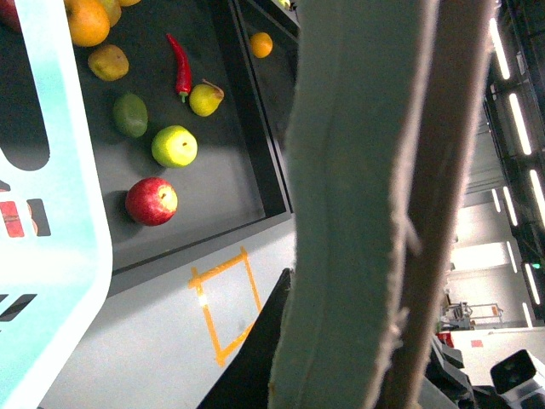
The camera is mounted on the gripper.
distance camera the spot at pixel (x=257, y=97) Estimated at 98.9 cm.
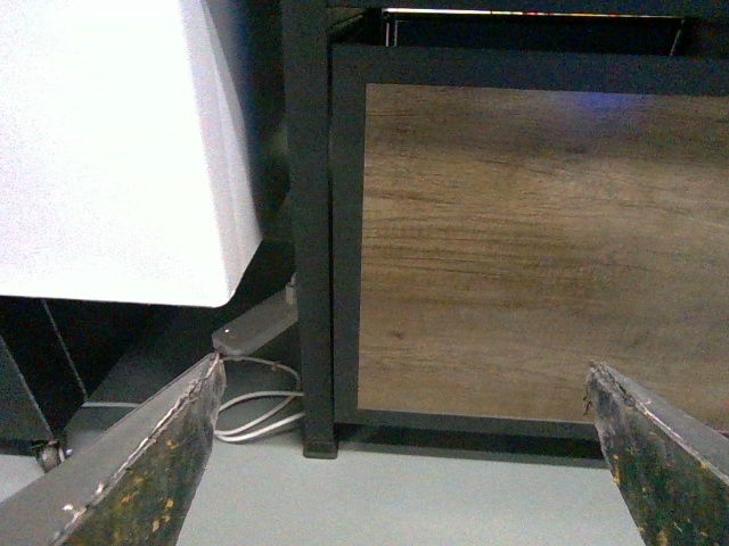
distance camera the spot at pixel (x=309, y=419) Estimated at 65.5 cm.
